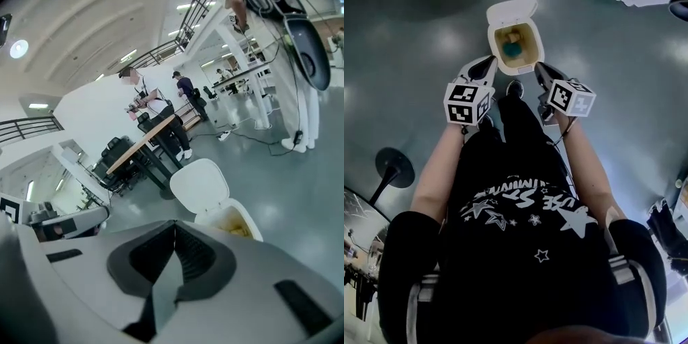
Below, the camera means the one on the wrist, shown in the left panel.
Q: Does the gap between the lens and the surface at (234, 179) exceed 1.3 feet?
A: Yes.
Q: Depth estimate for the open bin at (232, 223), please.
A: About 1.6 feet.
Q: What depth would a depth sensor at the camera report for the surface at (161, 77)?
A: About 7.8 feet.
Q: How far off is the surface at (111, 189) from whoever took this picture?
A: About 9.4 feet.
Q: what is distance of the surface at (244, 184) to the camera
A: About 2.5 feet.
